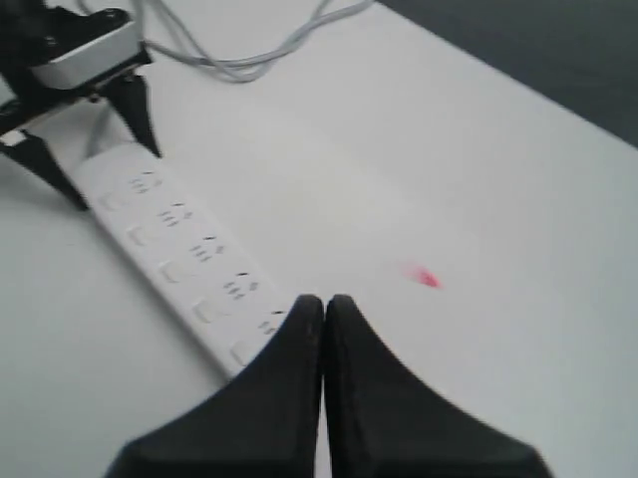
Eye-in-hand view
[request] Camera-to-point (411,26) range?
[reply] Estimated at 61.9 cm.
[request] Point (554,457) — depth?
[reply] Estimated at 37.0 cm.
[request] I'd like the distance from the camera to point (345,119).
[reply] Estimated at 52.5 cm.
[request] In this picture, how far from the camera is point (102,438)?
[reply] 34.9 cm from the camera.
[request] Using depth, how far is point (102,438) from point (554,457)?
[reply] It comes to 33.0 cm.
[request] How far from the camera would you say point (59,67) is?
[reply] Roughly 31.7 cm from the viewpoint.
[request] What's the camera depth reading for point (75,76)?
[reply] Point (75,76) sits about 32.8 cm away.
